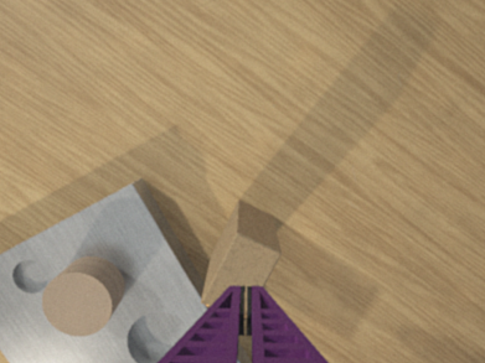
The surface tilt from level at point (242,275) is 0°.
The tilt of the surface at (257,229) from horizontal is 90°.
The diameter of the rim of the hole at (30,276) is 24 millimetres.
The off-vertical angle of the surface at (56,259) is 90°.
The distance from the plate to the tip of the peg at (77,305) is 25 millimetres.
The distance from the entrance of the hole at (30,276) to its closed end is 4 millimetres.
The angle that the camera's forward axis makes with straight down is 11°.
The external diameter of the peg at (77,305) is 43 millimetres.
